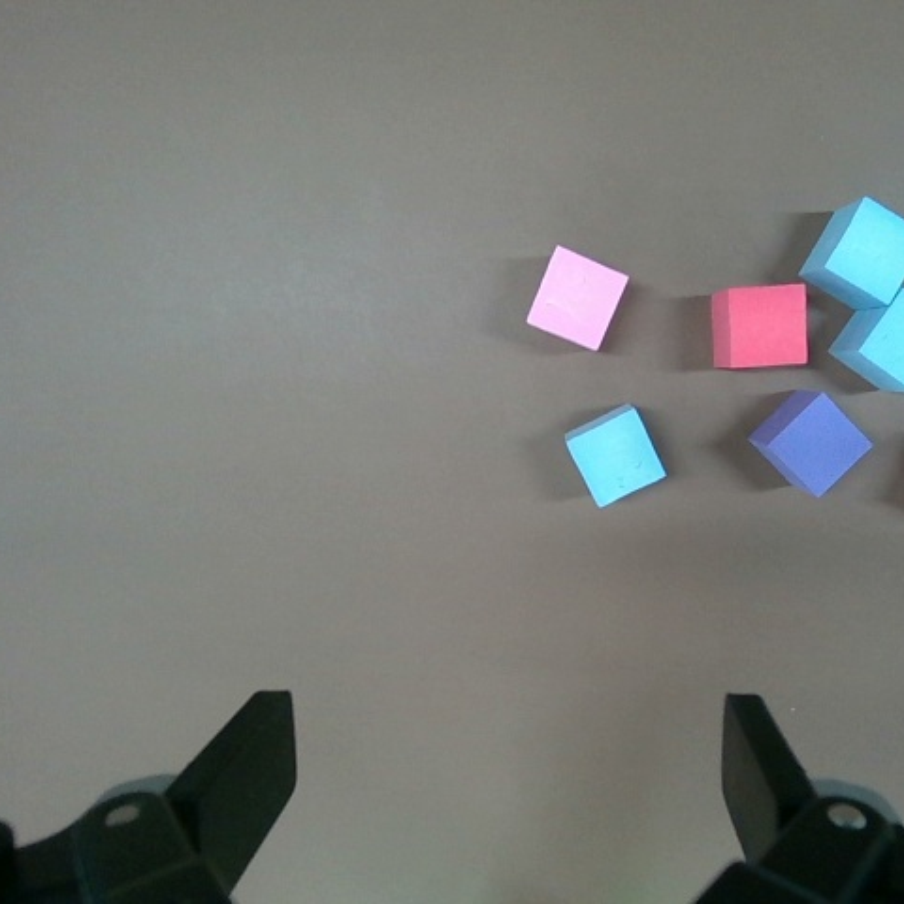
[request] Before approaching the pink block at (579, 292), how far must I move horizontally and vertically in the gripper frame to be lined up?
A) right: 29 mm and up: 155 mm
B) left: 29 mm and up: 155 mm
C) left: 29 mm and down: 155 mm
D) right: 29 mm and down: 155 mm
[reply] A
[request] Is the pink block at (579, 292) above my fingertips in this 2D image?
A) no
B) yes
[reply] B
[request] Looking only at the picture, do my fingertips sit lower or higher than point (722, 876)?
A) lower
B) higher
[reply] B
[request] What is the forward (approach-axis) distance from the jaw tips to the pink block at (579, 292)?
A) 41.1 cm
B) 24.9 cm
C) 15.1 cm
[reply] A
